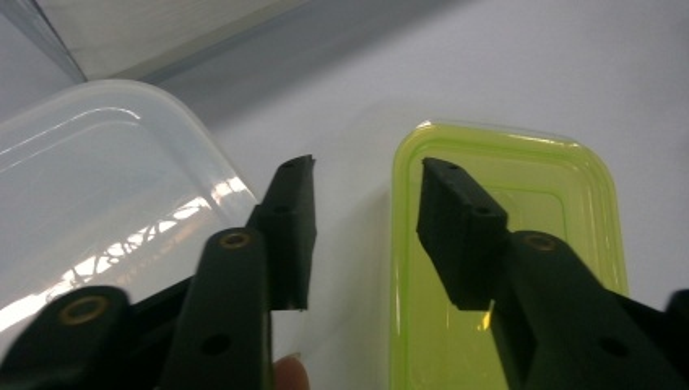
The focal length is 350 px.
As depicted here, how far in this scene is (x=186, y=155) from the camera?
0.175 metres

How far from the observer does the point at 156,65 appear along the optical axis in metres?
0.176

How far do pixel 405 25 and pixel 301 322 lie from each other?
186 millimetres

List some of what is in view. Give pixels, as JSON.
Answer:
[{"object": "clear plastic box", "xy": [98, 202]}]

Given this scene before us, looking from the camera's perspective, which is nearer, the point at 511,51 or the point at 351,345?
the point at 351,345

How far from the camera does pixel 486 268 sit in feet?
0.262

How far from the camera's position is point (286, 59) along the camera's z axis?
7.84 inches

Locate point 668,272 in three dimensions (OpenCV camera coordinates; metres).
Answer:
(0.207, 0.049, 0.224)

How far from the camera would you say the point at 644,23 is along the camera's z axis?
26.6 centimetres

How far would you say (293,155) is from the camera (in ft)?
0.617

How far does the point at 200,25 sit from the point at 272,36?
0.038 m

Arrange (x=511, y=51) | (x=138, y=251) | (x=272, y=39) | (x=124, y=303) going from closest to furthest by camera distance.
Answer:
(x=124, y=303), (x=138, y=251), (x=272, y=39), (x=511, y=51)

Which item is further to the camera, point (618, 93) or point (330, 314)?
point (618, 93)

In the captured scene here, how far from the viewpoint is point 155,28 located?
0.175 m

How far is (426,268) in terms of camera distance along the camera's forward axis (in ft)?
0.614

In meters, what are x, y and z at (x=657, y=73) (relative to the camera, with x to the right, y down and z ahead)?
(0.230, -0.089, 0.258)
